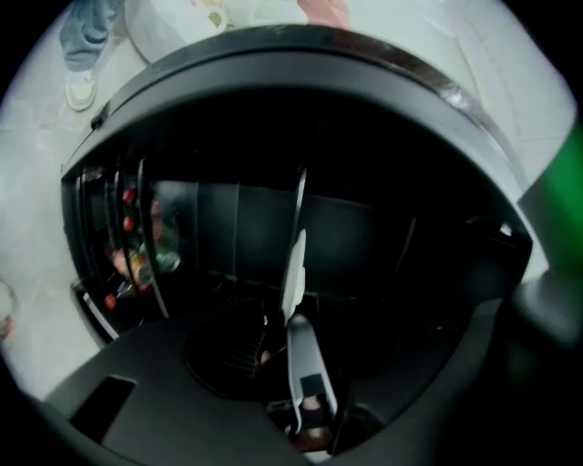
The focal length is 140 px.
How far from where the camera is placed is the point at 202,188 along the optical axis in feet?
1.076

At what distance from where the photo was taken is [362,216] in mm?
322

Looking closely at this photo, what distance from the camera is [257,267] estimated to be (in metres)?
0.372

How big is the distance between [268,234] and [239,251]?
0.100 m

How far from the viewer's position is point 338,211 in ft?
1.062

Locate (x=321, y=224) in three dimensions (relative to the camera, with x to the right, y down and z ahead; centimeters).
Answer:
(7.4, -1.7, 33.4)

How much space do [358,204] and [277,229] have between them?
212 mm

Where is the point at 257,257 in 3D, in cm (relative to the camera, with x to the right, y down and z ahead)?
(-9.2, 7.1, 36.5)

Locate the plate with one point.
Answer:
(292, 264)

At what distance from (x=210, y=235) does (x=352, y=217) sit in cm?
38.7

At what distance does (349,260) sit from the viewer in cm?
35.1

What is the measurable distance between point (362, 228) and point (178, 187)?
528mm

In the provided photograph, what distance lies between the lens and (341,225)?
13.04 inches

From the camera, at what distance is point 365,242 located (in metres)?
0.337

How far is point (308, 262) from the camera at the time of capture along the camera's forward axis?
1.178 ft
